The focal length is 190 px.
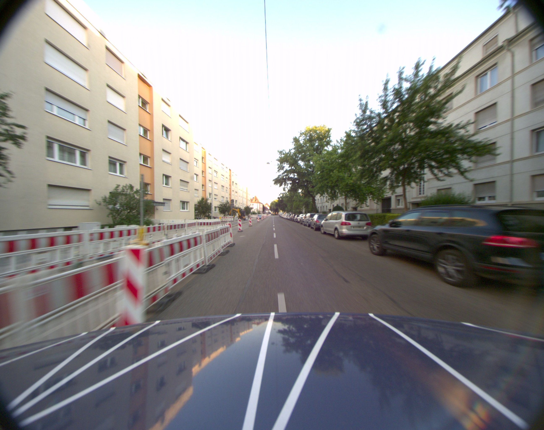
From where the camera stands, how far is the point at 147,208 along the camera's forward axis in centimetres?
1478

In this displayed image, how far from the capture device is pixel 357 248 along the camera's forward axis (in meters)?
8.91

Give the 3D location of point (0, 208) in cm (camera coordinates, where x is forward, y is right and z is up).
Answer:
(912, -1300, 41)

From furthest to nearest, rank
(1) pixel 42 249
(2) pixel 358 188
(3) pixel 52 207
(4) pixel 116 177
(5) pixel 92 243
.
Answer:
(2) pixel 358 188 > (4) pixel 116 177 > (3) pixel 52 207 > (5) pixel 92 243 > (1) pixel 42 249

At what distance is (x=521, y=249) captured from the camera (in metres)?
3.17

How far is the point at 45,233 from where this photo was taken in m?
10.9

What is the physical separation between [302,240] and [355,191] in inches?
561

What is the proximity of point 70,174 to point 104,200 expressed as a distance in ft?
7.52

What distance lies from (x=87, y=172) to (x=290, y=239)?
14605 millimetres

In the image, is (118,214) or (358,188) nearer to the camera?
(118,214)

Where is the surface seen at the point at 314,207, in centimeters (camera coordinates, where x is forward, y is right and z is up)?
(4205, 909, 218)

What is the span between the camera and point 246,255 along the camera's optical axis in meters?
7.98

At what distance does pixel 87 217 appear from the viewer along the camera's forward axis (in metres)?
13.1

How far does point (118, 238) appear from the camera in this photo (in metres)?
6.93

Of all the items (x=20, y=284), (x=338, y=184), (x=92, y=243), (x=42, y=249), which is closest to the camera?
(x=20, y=284)

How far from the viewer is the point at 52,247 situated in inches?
191

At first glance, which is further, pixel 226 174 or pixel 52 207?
pixel 226 174

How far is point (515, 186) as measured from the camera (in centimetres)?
1347

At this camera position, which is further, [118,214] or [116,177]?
[116,177]

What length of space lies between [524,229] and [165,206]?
2300 cm

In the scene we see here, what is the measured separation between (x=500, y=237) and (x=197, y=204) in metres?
36.2

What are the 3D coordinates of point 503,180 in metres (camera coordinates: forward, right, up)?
(14.12, 17.03, 2.68)

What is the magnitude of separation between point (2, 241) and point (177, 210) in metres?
14.9
